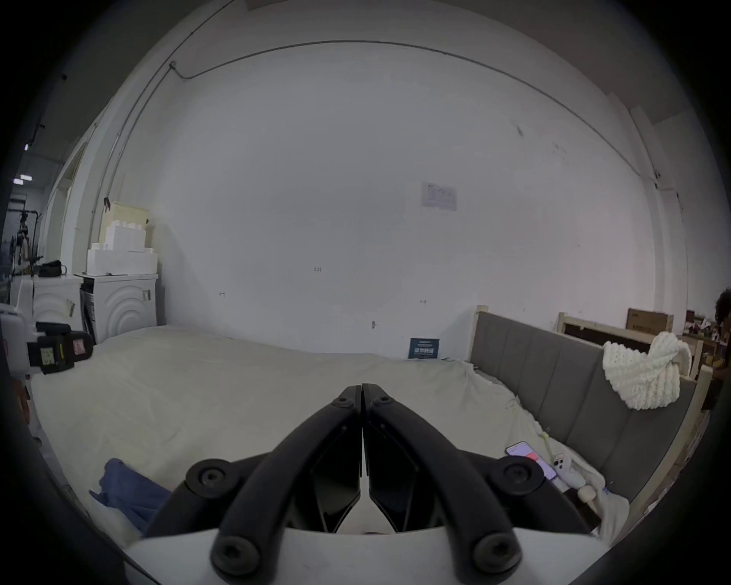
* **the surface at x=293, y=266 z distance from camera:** 1.19 metres
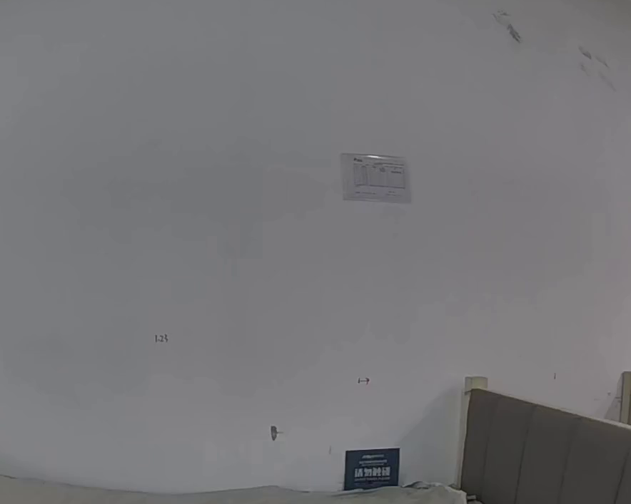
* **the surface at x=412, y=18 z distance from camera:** 1.49 metres
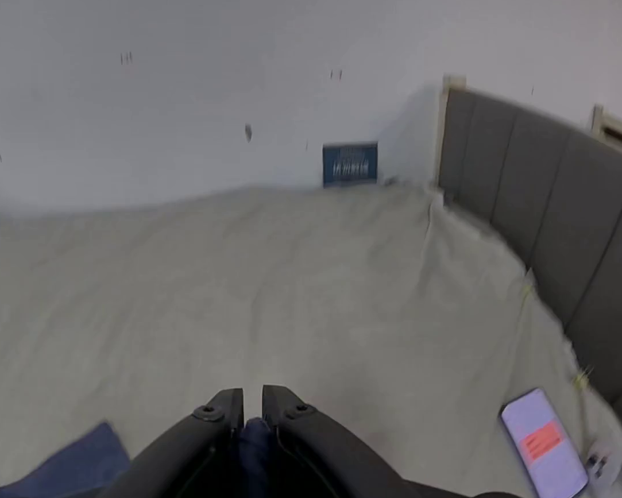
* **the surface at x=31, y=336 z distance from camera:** 0.44 metres
